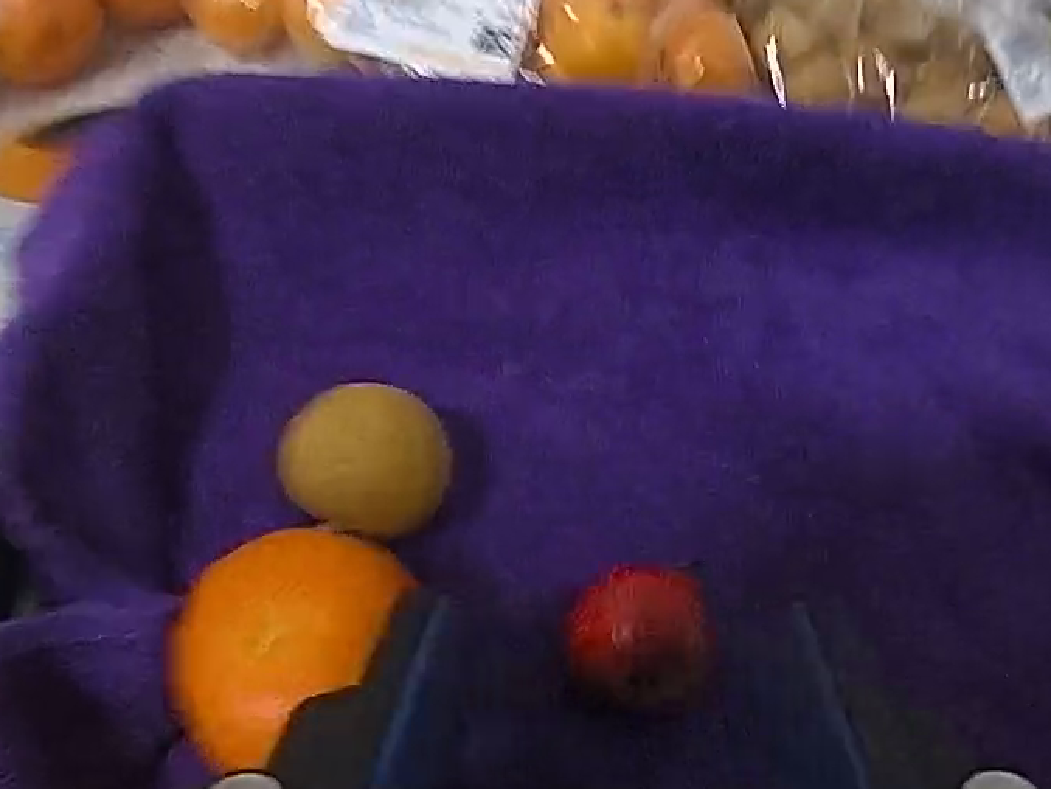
From the camera, which is not to the right of the other, the larger orange at (286,622) or the small dark red fruit at (638,642)?
The larger orange

If the small dark red fruit at (638,642) started tipping sideways toward the larger orange at (286,622), which side of the small dark red fruit at (638,642), right or left as the camera sees it, would need a brace?
Left

